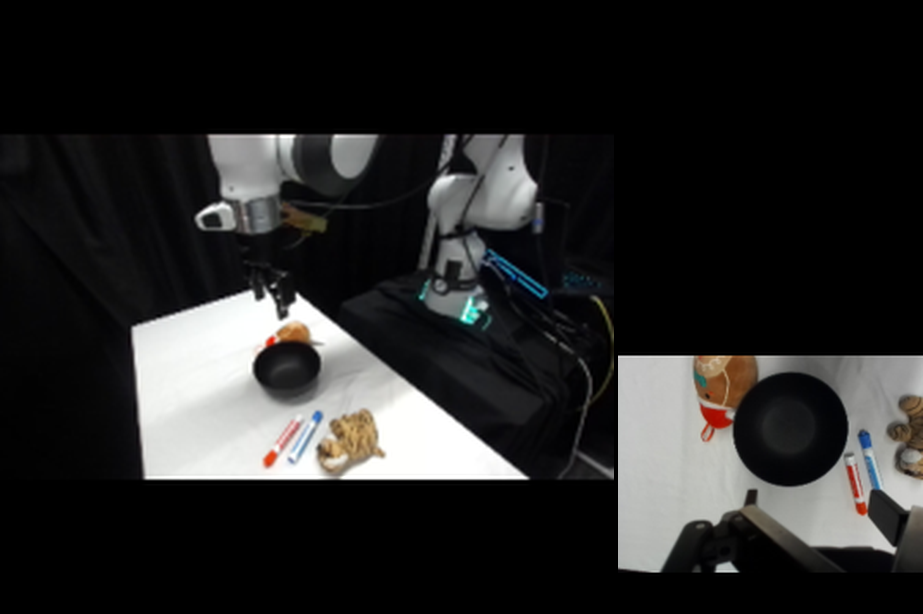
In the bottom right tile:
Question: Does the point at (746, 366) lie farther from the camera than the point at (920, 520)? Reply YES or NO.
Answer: YES.

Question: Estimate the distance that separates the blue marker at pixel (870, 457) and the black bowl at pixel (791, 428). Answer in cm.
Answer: Roughly 15.1 centimeters in a straight line.

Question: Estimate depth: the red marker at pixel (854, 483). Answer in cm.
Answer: Roughly 38.4 centimeters from the viewpoint.

